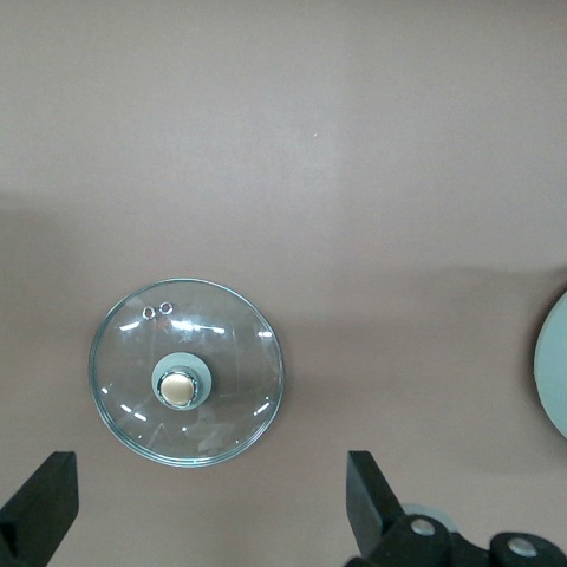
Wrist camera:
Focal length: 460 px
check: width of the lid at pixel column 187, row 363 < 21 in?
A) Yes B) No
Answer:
A
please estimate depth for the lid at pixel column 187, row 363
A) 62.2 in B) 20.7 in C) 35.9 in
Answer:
B
